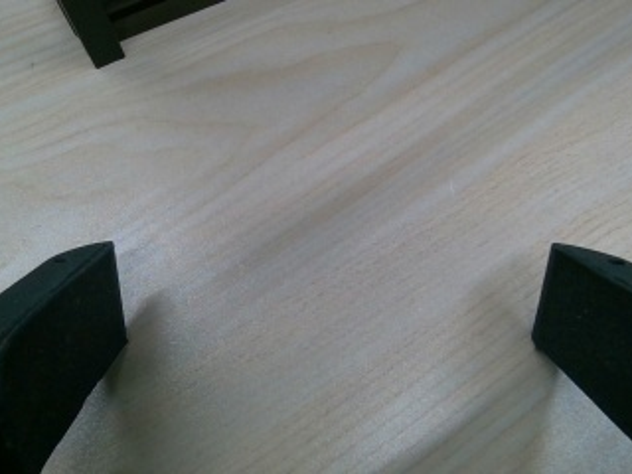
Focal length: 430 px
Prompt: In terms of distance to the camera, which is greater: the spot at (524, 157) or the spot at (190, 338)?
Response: Looks like the spot at (524, 157).

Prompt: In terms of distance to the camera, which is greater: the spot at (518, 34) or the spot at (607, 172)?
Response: Looks like the spot at (518, 34).

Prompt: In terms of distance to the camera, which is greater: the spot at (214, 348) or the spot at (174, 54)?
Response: Looks like the spot at (174, 54).

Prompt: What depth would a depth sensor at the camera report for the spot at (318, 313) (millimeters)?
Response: The spot at (318, 313) sits about 138 millimeters away.

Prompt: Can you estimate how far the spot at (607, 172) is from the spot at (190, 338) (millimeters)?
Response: About 165 millimeters, straight-line.

